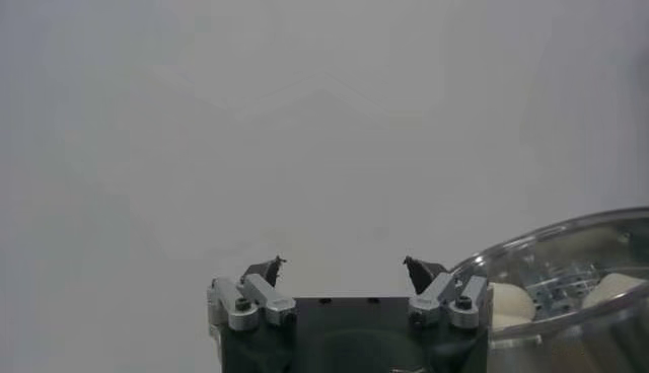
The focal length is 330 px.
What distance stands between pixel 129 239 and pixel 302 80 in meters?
0.493

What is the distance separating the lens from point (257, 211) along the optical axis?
2.298 ft

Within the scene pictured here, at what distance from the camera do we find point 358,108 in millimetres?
738

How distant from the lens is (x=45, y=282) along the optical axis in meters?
0.657

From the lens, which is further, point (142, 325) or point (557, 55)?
point (557, 55)

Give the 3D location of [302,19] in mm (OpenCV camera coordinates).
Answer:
(-53, -378, 747)

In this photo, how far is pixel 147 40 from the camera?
70.8 cm

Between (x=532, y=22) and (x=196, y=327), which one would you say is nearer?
(x=196, y=327)

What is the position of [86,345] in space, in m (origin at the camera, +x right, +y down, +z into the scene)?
(-0.476, 0.312, 0.656)

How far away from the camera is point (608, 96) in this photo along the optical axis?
79.1 cm

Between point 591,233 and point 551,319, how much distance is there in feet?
0.836

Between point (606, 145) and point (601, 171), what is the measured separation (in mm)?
67

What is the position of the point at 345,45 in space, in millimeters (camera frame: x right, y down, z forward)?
(43, -322, 751)

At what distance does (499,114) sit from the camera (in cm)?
76.2

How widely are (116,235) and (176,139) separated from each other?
231 millimetres

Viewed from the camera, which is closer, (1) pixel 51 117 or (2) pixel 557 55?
(1) pixel 51 117

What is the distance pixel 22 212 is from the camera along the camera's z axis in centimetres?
66.1

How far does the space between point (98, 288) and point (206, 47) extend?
54.8 cm

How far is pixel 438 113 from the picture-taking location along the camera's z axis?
751 millimetres

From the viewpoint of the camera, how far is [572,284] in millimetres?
440

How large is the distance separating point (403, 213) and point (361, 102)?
0.259 meters
